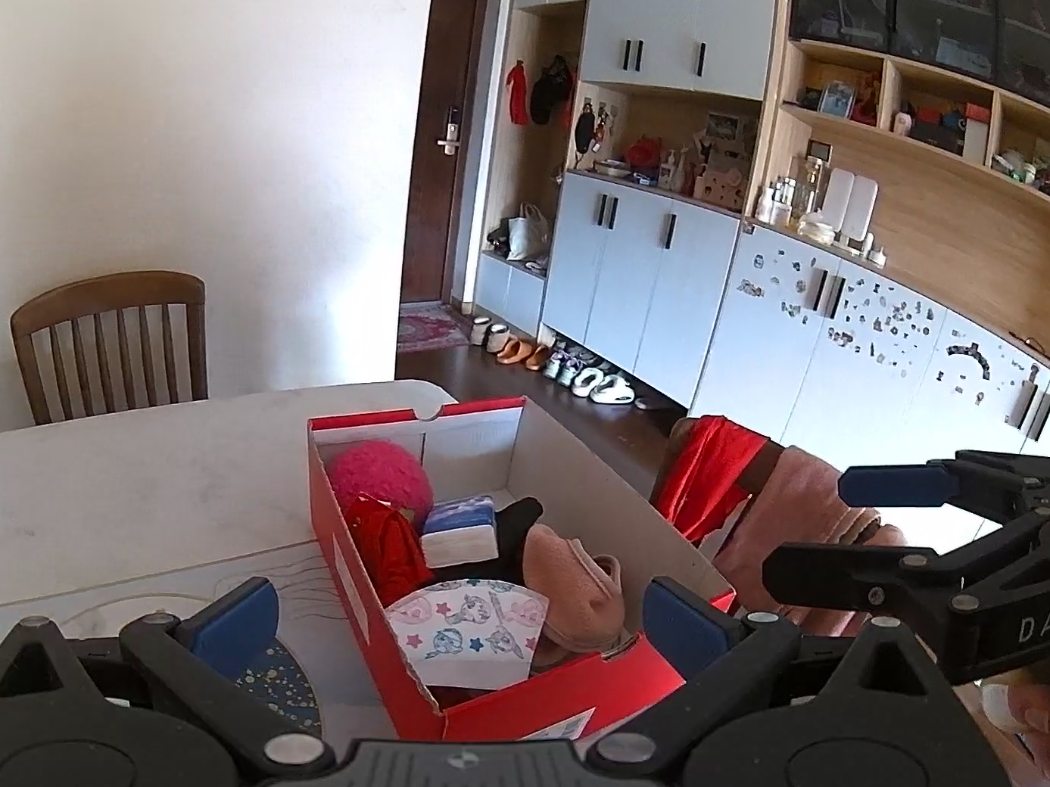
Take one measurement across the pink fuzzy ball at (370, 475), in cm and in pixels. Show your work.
Real size ≈ 8.5 cm
Edge pixels: (326, 468), (432, 486)
Size in pixels = √((432 - 326)² + (486 - 468)²) = 108 px
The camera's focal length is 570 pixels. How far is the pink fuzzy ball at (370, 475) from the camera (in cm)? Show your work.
Distance = focal length × real size / size in pixels = 570 × 8.5 / 108 = 44.9 cm
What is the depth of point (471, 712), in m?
0.251
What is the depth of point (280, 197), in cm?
120.1
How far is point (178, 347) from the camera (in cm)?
116.1
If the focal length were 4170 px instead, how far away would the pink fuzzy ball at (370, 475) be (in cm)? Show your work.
Distance = focal length × real size / size in pixels = 4170 × 8.5 / 108 = 328.2 cm
